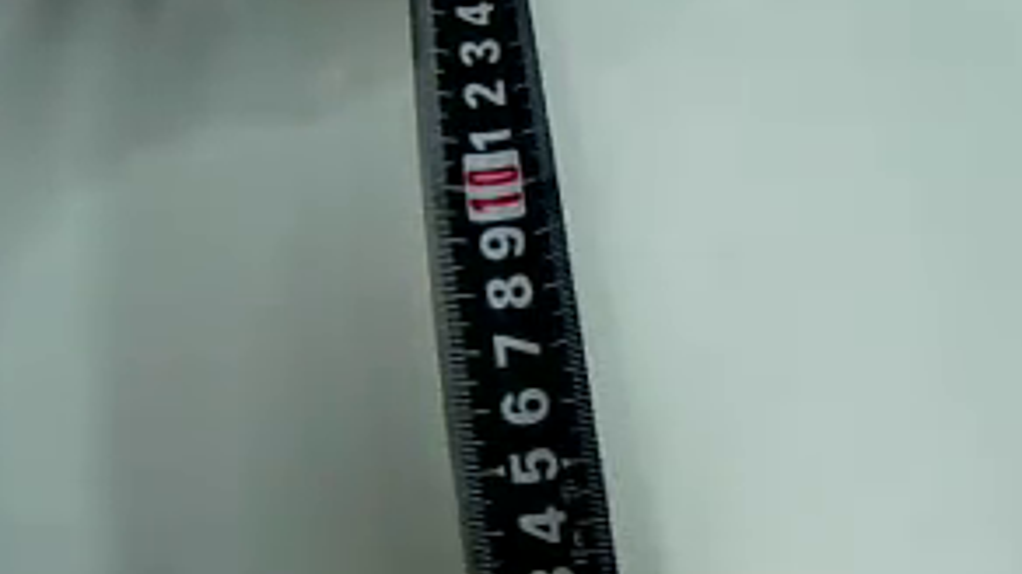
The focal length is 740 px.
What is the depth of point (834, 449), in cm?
13.1
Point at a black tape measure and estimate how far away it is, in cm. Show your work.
Position in the image: (516, 379)
Opposite edges: (439, 334), (574, 314)
Size in pixels = sqrt((574 - 439)^2 + (334 - 314)^2) = 136 px
Actual size: about 2.2 cm
Distance = focal length * actual size / size in pixels = 740 * 2.2 / 136 = 12.0 cm
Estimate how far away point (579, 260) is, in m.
0.140
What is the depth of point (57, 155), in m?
0.152
